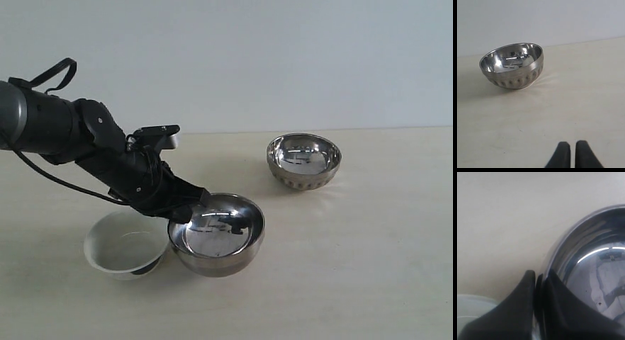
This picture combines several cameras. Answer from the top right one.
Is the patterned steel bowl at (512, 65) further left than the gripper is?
Yes.

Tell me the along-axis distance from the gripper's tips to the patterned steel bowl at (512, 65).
400 millimetres.

